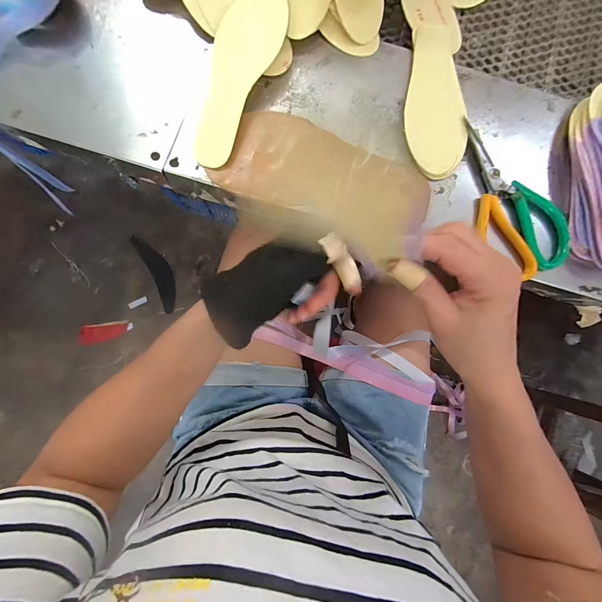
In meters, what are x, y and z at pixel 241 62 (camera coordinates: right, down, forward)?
(-0.064, -0.257, 0.315)

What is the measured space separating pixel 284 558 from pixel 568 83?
593 mm

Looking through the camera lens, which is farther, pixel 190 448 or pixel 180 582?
pixel 190 448

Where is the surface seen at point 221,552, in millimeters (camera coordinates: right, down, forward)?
(-41, 131, 153)

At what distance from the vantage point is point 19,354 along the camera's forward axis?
0.98 meters

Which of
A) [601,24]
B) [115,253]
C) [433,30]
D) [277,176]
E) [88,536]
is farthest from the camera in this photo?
[115,253]

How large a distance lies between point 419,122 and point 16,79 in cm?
45.0

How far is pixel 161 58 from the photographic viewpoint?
0.34 meters

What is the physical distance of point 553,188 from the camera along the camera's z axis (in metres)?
0.35

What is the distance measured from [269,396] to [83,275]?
95.1 cm

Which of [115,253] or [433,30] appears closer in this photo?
[433,30]

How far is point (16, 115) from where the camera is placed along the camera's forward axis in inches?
12.79

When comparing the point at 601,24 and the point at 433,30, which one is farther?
the point at 601,24

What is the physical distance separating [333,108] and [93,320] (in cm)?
106.5

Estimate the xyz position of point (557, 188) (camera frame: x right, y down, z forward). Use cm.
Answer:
(30.7, -13.5, 35.0)

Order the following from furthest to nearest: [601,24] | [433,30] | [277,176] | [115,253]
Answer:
[115,253] > [601,24] > [433,30] > [277,176]

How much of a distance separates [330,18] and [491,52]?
0.732ft

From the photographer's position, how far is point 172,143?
1.092 feet

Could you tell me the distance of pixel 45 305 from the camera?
3.261ft

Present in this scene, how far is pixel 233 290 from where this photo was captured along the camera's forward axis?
21.5 cm

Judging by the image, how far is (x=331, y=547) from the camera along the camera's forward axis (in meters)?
0.17

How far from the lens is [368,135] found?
33.6 cm

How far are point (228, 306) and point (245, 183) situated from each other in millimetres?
173
